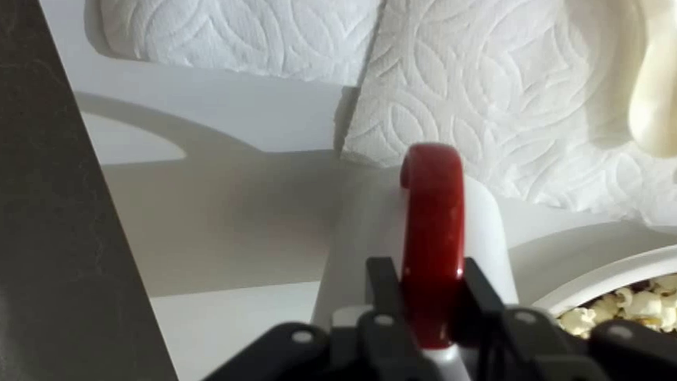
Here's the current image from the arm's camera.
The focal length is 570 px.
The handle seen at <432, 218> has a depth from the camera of 6.2 inches.
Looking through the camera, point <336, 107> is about 9.3 inches away.
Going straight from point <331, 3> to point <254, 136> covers 2.5 inches.
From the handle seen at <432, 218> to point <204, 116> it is 4.7 inches.
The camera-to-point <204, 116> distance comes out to 9.4 inches.
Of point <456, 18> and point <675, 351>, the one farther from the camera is point <456, 18>.
